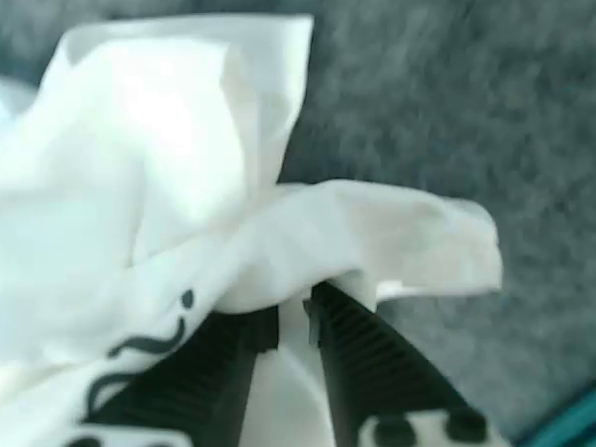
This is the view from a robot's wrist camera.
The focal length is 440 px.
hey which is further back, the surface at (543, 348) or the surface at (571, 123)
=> the surface at (543, 348)
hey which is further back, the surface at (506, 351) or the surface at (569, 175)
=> the surface at (506, 351)
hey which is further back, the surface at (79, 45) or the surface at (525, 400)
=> the surface at (525, 400)
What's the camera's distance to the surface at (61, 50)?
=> 0.099 meters
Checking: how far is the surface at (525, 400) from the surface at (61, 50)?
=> 0.182 meters
